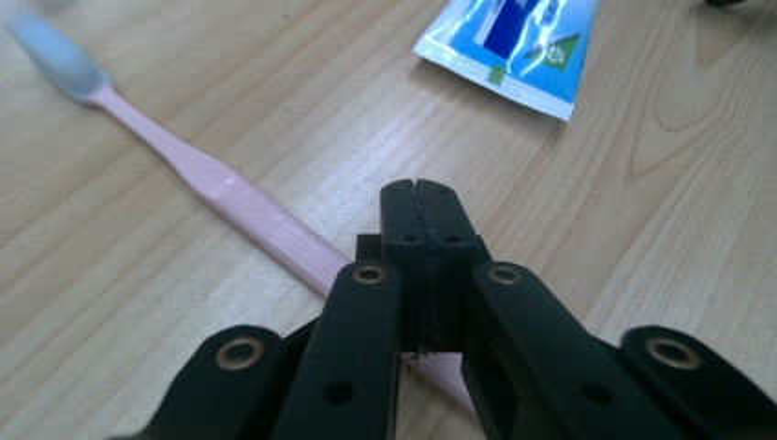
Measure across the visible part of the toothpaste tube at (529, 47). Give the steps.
True span ≈ 5.5 cm
Edge pixels: (434, 23), (583, 61)
Span in the image = √((583 − 434)² + (61 − 23)²) = 154 px
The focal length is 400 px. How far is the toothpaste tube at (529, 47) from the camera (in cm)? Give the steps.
Depth = focal length × true span ÷ span in the image = 400 × 5.5 ÷ 154 = 14.3 cm
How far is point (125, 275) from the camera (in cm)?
11.2
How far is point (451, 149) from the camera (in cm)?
13.8
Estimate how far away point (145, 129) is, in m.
0.13
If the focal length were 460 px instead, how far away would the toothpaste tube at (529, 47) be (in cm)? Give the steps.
Depth = focal length × true span ÷ span in the image = 460 × 5.5 ÷ 154 = 16.4 cm
